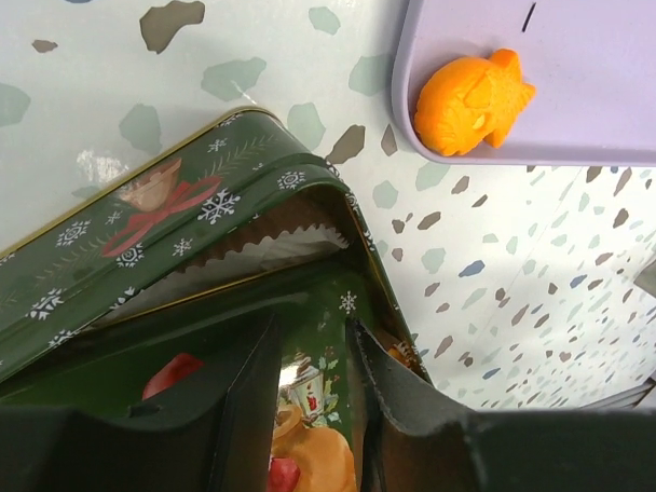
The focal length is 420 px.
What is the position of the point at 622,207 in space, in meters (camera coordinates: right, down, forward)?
(0.209, -0.027, 0.293)

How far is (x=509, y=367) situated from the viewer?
36.1 cm

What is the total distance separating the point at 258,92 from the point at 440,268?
0.14m

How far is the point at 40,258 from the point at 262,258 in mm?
71

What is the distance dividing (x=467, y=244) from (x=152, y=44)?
0.594 ft

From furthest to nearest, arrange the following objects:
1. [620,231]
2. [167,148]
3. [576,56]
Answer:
[620,231], [576,56], [167,148]

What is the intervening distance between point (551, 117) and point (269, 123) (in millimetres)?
150

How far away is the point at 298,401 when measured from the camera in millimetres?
161

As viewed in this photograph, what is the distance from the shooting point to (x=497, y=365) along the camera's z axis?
13.66 inches

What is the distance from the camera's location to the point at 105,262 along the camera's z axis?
104 millimetres

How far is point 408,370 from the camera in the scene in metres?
0.09

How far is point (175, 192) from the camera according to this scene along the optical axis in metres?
0.12

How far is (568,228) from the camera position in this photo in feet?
0.90

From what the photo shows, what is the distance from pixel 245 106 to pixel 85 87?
46mm

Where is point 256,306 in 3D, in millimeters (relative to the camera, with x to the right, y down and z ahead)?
(-25, 22, 148)

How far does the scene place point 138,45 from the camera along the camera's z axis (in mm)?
117

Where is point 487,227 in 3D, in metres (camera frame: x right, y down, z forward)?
(0.089, -0.011, 0.234)

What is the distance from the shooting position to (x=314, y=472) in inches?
6.47

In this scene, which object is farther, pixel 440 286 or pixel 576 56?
pixel 440 286

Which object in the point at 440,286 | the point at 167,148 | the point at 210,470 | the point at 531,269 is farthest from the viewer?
the point at 531,269

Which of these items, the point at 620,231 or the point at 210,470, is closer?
the point at 210,470

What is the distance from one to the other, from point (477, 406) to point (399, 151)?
0.29m

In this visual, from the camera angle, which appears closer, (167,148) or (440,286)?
(167,148)
